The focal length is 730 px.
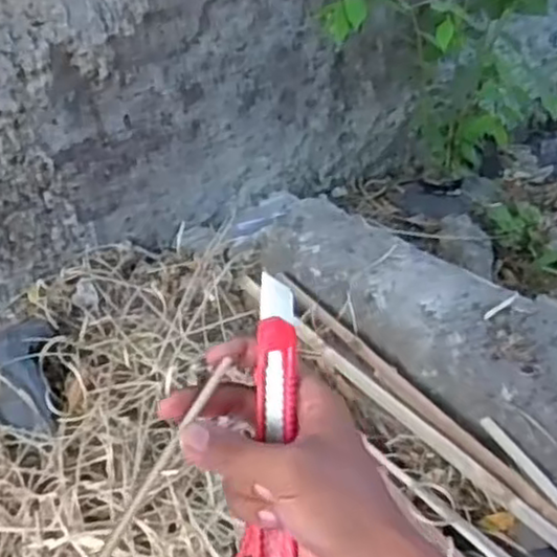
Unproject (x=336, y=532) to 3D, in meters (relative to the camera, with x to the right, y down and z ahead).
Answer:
(0.028, 0.123, 0.372)

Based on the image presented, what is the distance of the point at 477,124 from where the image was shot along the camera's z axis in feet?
6.167

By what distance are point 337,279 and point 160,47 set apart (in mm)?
492

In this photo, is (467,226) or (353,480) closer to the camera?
(353,480)

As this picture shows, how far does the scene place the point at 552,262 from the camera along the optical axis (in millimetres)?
1499

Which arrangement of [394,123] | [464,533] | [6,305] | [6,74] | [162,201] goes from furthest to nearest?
[394,123], [162,201], [6,305], [6,74], [464,533]

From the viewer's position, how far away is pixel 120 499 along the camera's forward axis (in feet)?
3.307

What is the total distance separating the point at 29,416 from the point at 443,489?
585 mm

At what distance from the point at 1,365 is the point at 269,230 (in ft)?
1.623

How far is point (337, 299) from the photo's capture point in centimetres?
119.0

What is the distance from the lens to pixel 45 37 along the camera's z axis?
1.063 m

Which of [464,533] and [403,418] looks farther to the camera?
[403,418]

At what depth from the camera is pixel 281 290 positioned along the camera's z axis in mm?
418

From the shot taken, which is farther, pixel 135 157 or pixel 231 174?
pixel 231 174

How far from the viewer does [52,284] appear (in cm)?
122.0

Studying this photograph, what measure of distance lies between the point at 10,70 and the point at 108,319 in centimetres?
41.3

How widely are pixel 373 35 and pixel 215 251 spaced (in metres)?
0.684

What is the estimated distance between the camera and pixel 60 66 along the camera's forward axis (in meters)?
1.099

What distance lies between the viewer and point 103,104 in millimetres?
1192

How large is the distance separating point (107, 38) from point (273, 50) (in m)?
0.387

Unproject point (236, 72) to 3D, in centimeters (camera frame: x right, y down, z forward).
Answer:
(-8.1, -39.3, 137.1)

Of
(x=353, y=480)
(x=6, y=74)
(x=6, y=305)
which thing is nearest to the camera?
(x=353, y=480)

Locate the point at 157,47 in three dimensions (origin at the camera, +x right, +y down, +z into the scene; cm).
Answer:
(-20.5, -39.0, 121.0)
